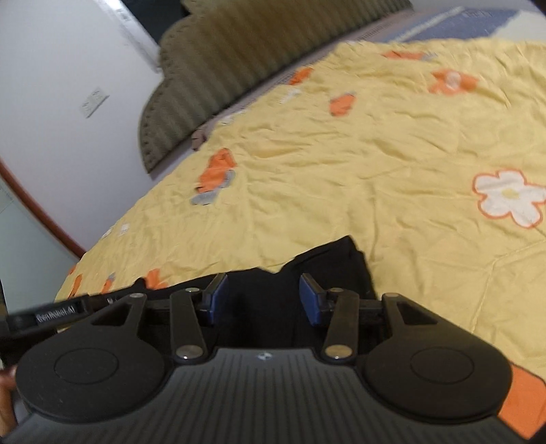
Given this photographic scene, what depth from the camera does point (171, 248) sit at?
0.370 m

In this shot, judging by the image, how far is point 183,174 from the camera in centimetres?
62.1

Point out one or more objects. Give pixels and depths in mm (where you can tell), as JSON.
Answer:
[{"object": "striped headboard", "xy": [239, 58], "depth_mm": 1136}, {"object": "white wall", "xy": [61, 68]}, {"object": "yellow bedspread", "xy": [358, 164], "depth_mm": 251}]

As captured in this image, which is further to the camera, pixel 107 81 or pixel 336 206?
pixel 107 81

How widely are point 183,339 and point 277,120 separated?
1.571 ft

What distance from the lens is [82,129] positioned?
42.42 inches

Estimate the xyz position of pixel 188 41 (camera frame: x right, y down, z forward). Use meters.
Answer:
(-0.400, -0.899, 1.015)

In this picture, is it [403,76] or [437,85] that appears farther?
[403,76]

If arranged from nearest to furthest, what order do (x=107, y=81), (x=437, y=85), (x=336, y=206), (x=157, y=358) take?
(x=157, y=358), (x=336, y=206), (x=437, y=85), (x=107, y=81)

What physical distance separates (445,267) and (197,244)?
28.7 centimetres

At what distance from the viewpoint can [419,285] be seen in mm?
136

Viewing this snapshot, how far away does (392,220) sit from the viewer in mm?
181

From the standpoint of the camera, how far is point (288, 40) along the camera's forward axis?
3.787ft

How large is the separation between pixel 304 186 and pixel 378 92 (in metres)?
0.225

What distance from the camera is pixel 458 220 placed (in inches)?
5.68

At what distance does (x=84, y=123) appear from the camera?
3.496 feet

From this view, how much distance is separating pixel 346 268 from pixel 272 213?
137 millimetres

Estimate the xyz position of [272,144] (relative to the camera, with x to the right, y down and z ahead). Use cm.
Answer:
(0.9, -12.3, 41.2)
